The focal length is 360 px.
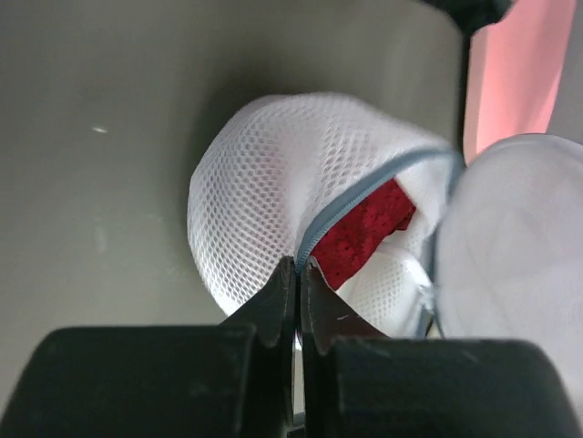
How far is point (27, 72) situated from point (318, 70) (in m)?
0.169

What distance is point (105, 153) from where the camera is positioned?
0.187 metres

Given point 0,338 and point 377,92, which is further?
point 377,92

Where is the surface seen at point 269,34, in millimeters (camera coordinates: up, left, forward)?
(115, 17, 220)

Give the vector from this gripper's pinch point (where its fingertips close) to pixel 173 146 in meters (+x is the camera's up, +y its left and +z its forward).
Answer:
(0.062, 0.072, 0.058)

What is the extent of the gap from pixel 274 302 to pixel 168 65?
157 millimetres

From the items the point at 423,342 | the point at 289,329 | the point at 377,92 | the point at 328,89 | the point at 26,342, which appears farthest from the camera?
the point at 377,92

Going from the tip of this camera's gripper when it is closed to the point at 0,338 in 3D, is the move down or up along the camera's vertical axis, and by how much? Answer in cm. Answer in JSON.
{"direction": "down", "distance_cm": 4.3}

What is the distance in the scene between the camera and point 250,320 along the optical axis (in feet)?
0.272

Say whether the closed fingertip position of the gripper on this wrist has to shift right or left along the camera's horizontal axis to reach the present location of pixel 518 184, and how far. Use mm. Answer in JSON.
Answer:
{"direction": "right", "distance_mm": 109}

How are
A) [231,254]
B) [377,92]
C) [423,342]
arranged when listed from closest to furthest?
1. [423,342]
2. [231,254]
3. [377,92]

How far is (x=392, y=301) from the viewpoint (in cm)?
21.3

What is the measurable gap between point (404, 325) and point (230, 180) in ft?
0.435

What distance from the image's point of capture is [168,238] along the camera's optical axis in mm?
223

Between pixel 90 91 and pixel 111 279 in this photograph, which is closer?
pixel 90 91

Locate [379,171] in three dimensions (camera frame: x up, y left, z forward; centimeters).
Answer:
(1.8, -3.1, 13.3)

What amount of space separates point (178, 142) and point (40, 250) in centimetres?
9.2

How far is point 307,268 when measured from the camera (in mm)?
127

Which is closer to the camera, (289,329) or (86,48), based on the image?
(289,329)

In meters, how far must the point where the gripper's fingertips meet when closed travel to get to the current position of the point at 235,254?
0.032

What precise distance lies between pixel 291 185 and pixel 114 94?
0.359ft

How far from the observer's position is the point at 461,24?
0.169 metres

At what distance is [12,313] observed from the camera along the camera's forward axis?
0.184 meters

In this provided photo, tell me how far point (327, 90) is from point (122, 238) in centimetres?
17.2

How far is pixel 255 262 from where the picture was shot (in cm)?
15.9

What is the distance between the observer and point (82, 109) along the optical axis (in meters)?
0.175

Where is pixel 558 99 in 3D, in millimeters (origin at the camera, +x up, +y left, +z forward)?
(176, -386, 516)
